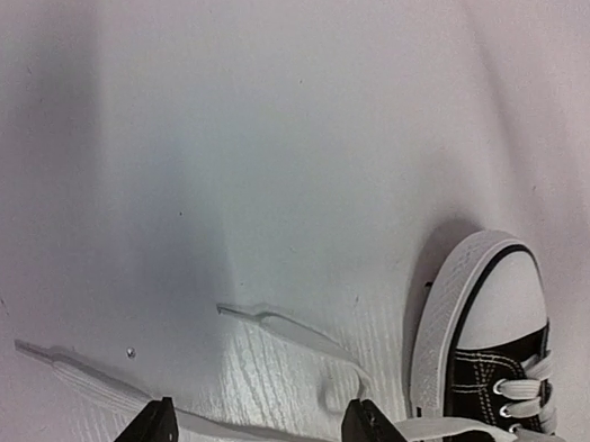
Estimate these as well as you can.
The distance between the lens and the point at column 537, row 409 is 16.1cm.
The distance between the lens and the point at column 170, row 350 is 15.3cm.
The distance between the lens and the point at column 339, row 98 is 19.5cm.
